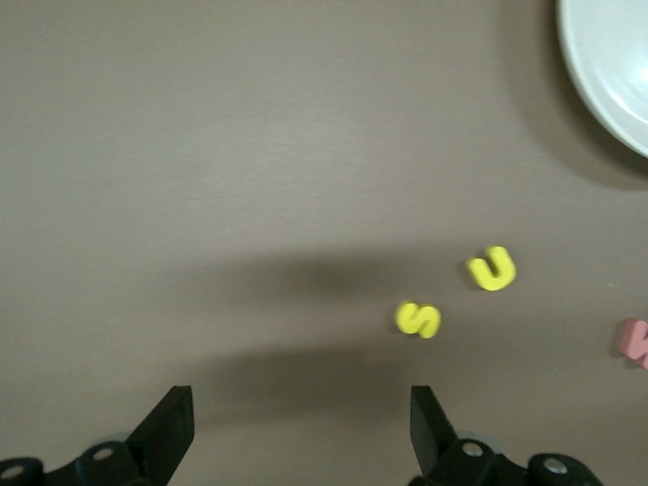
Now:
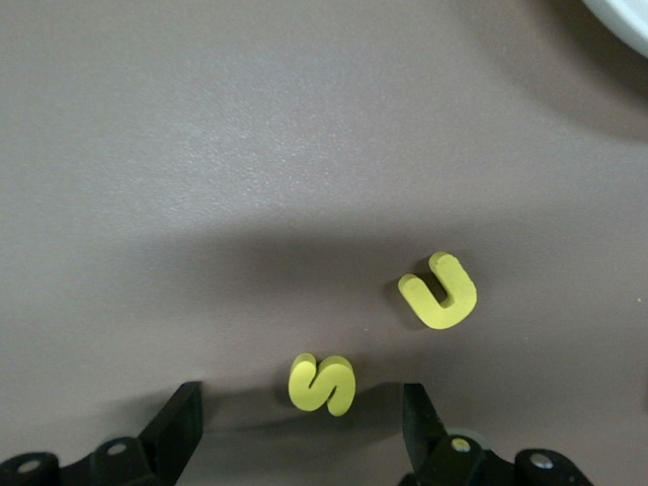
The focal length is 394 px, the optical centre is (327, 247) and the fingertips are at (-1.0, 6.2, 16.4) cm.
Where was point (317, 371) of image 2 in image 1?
[416, 310]
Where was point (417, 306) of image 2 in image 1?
[478, 275]
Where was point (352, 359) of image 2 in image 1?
[436, 306]
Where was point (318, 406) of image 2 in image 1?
[415, 331]
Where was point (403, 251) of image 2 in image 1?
[466, 245]
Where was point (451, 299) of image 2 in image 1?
[500, 273]
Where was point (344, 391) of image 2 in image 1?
[433, 323]
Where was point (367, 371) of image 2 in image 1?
[446, 313]
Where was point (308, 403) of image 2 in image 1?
[409, 329]
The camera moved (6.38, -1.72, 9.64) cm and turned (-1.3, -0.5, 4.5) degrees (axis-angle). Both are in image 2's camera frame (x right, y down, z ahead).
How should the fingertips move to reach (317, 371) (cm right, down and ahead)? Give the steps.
Match in image 1: (416, 310)
Lens distortion: small
Corrected for the turn = (416, 310) rotated by (1.3, 0.5, -4.5) degrees = (424, 294)
Shift in x = 424 - 317 = 107 px
Pixels from centre = 424 - 327 = 97 px
Depth = (focal length * move right - pixels from centre * move ahead) / shift = (394 * 6.38 - 97 * 9.64) / 107 = (2513.72 - 935.08) / 107 = 1578.64 / 107 = 14.8 cm
Right of the camera = (x - centre x) * depth / focal length = (317 - 327) * 14.8 / 394 = -0.4 cm
Down from the camera = (y - centre y) * depth / focal length = (371 - 247) * 14.8 / 394 = 4.7 cm
Offset = (right, down, depth) - fingertips = (-0.4, 4.7, 14.8) - (-1.0, 6.2, 16.4) = (0.6, -1.5, -1.6) cm
Between the fingers? maybe
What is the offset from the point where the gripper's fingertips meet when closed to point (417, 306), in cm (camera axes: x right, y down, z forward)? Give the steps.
Match in image 1: (478, 275)
Lens distortion: small
Corrected for the turn = (478, 275) rotated by (1.3, 0.5, -4.5) degrees = (483, 254)
Shift in x = 483 - 417 = 66 px
Pixels from centre = 483 - 327 = 156 px
Depth = (focal length * move right - pixels from centre * move ahead) / shift = (394 * 6.38 - 156 * 9.64) / 66 = (2513.72 - 1503.84) / 66 = 1009.88 / 66 = 15.3 cm
Right of the camera = (x - centre x) * depth / focal length = (417 - 327) * 15.3 / 394 = 3.5 cm
Down from the camera = (y - centre y) * depth / focal length = (306 - 247) * 15.3 / 394 = 2.3 cm
Offset = (right, down, depth) - fingertips = (3.5, 2.3, 15.3) - (-1.0, 6.2, 16.4) = (4.5, -3.9, -1.1) cm
Between the fingers? no
